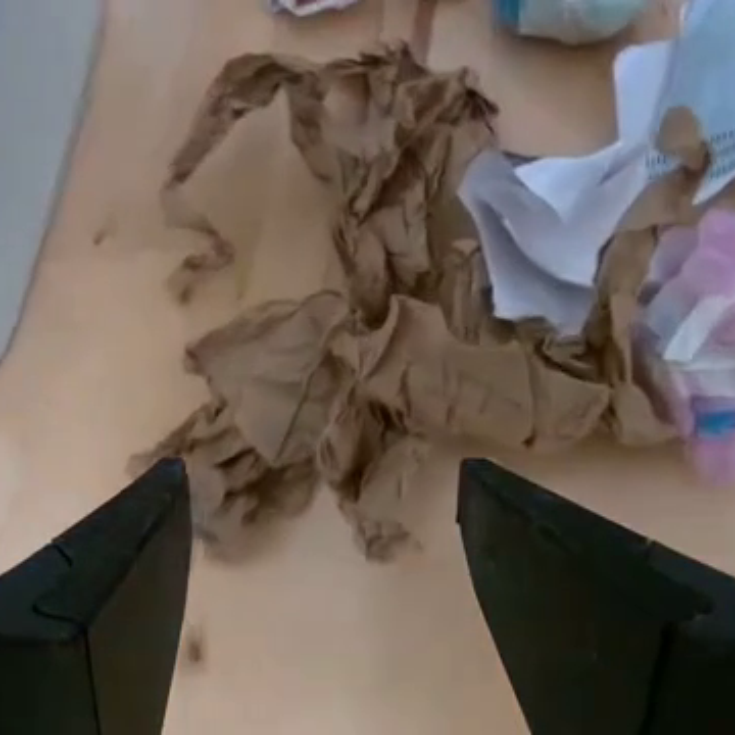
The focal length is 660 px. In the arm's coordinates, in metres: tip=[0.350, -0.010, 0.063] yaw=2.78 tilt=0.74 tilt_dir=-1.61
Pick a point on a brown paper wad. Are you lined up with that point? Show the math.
Brown paper wad: pixel (370, 368)
Going straight down, the gripper lands at: (371, 520)
Offset right in the picture ≈ 0.002 m
Offset up in the picture ≈ 0.034 m
Picture right, in the arm's axes = (cos(yaw), sin(yaw)) = (cos(2.78), sin(2.78)) = (-0.935, 0.354)
Picture up, in the arm's axes = (-sin(yaw), cos(yaw)) = (-0.354, -0.935)
Move = offset right × picture right + offset up × picture up = 0.002 × (-0.935, 0.354) + 0.034 × (-0.354, -0.935) = (-0.014, -0.031) m
Target = tip + move = (0.350, -0.010) + (-0.014, -0.031) = (0.336, -0.041) m
Distance to move = √((-0.014)² + (-0.031)²) = 0.034 m
Lined up (within 0.02 m)? 0.034 ≥ 0.02, so no
